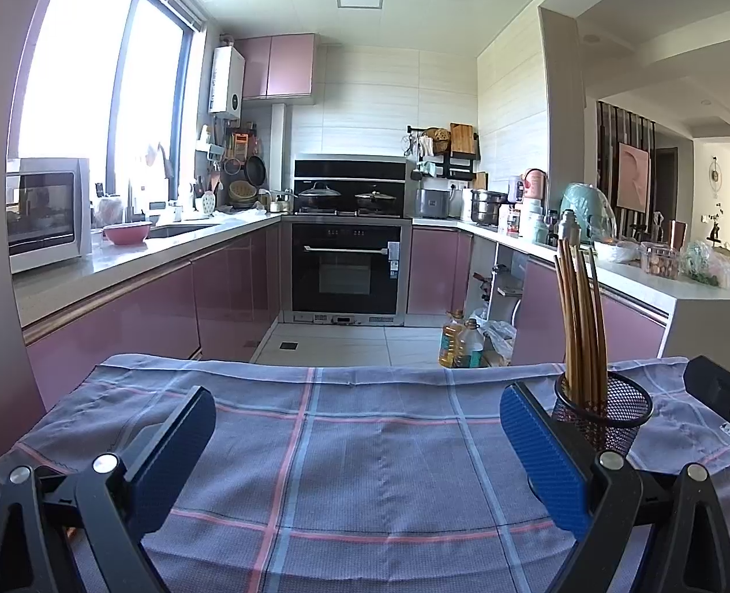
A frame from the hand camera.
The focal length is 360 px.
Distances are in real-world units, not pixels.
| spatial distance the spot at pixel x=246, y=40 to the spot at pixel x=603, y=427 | 3.11 meters |
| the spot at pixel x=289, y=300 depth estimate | 2.48 meters |
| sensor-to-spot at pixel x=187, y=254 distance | 1.01 meters |
